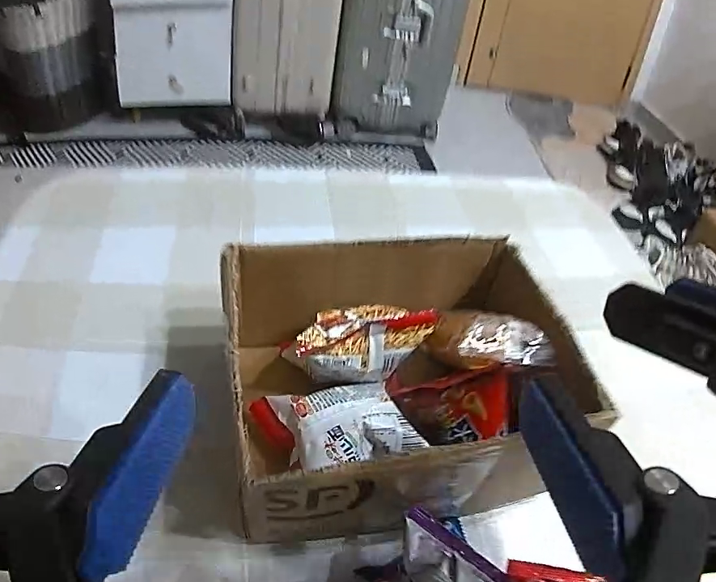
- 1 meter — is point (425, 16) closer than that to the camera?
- nope
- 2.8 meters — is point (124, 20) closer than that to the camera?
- yep
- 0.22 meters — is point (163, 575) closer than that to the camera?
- nope
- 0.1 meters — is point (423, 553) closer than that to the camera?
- nope
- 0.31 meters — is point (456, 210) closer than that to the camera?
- nope
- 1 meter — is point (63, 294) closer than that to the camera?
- yep
